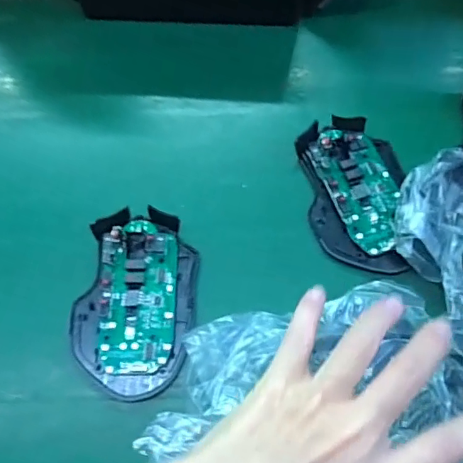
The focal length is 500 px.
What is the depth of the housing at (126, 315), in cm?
30.8
